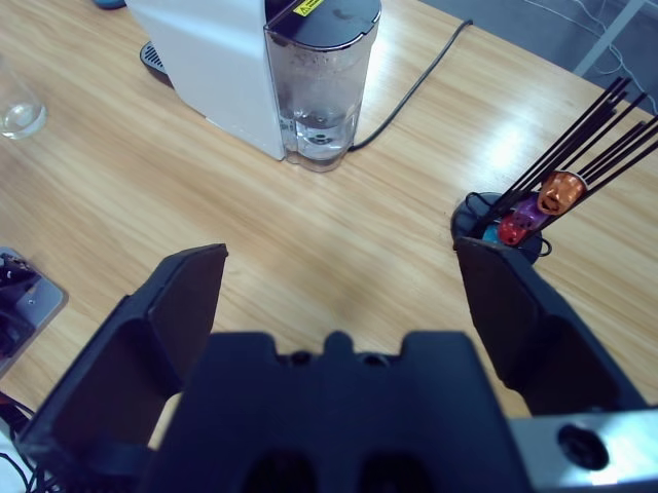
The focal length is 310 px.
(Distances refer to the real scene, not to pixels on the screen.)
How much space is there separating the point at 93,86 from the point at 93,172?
153 mm

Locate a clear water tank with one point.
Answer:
(323, 77)

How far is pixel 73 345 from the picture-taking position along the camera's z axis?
31.2cm

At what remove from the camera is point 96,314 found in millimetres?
323

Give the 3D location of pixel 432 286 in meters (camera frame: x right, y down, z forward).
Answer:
(0.111, 0.030, 0.359)

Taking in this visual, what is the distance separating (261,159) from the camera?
1.326ft

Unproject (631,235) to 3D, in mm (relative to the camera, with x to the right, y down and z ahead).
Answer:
(393, -34, 399)

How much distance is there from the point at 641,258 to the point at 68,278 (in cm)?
69.8

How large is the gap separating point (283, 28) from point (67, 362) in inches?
14.91

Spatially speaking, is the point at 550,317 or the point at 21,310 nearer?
the point at 550,317

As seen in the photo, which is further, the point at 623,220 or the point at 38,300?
the point at 623,220

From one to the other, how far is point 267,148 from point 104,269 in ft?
0.779

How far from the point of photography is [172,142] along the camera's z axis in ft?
1.329

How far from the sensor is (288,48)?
0.251 meters

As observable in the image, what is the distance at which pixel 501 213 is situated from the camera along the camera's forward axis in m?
0.325

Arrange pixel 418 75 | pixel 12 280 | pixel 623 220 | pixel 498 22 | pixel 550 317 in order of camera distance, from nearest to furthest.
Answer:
pixel 550 317 → pixel 12 280 → pixel 623 220 → pixel 418 75 → pixel 498 22

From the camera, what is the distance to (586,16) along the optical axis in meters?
1.818

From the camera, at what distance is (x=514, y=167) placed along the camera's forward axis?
425 millimetres

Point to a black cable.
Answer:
(416,84)
